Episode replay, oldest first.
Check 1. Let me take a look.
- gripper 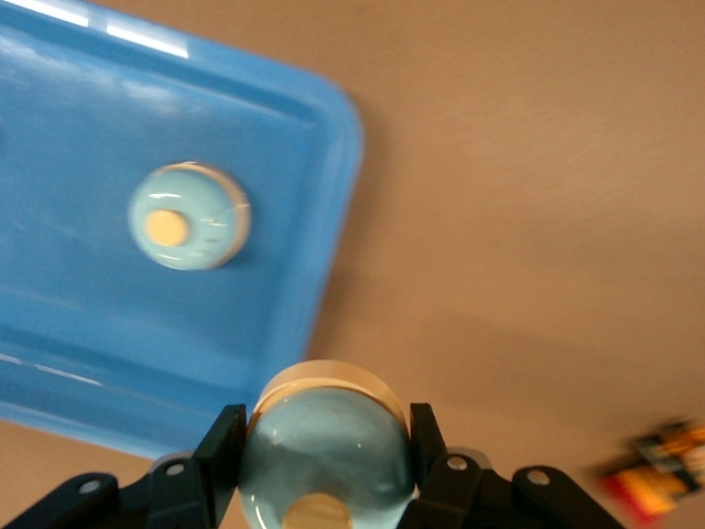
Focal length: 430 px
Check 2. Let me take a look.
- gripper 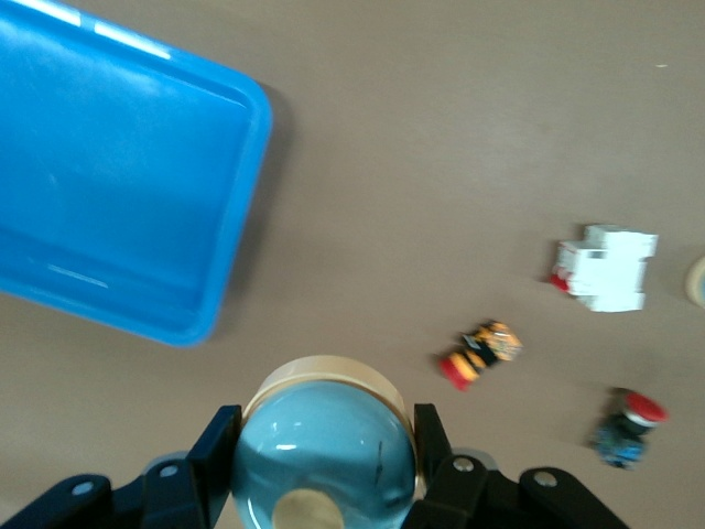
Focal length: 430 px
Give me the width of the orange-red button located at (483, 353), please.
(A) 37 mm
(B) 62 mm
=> A
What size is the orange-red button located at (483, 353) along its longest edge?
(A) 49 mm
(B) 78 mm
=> B
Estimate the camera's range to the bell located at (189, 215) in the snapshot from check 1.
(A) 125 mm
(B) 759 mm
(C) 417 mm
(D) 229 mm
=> D
